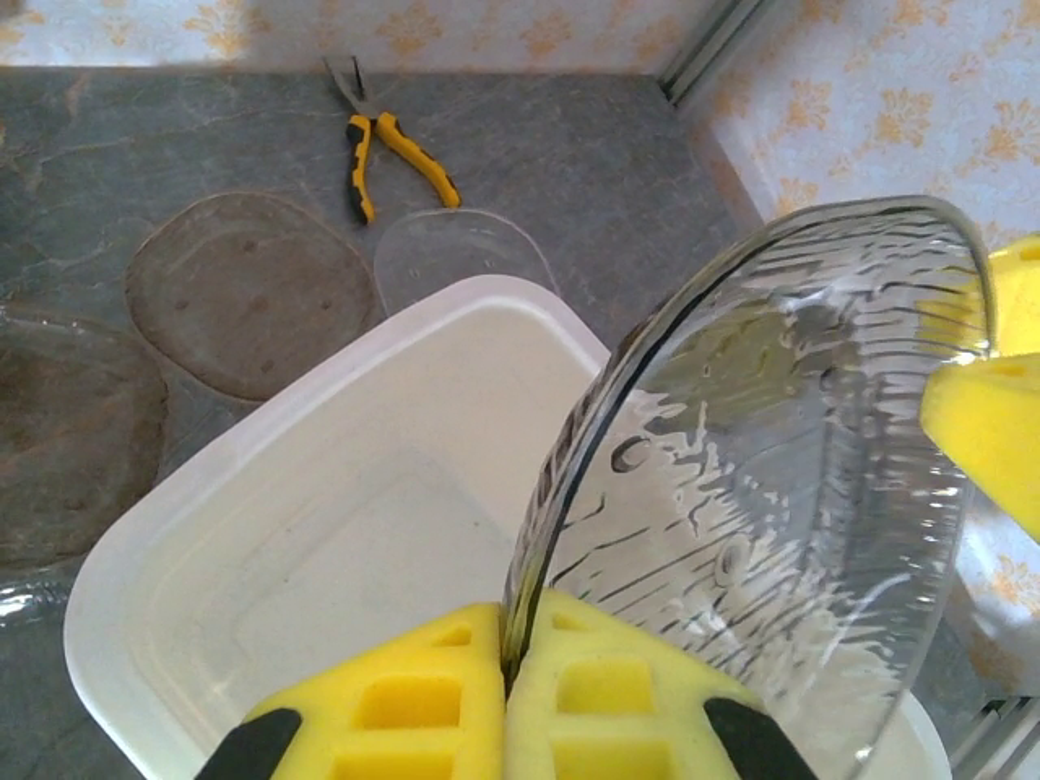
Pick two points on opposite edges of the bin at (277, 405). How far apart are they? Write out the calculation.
Physical size ≈ 23.2 cm
Edges: (84, 702), (605, 348)
Apparent size = √((605 - 84)² + (702 - 348)²) = 630 px
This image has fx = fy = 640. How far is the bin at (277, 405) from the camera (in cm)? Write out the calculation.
Distance from the camera = focal length × physical size / apparent size = 640 × 23.2 / 630 = 23.6 cm
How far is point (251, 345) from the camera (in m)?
0.415
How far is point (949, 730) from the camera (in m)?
0.554
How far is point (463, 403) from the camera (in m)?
0.389
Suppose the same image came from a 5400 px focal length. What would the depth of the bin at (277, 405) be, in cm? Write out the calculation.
Distance from the camera = focal length × physical size / apparent size = 5400 × 23.2 / 630 = 198.9 cm
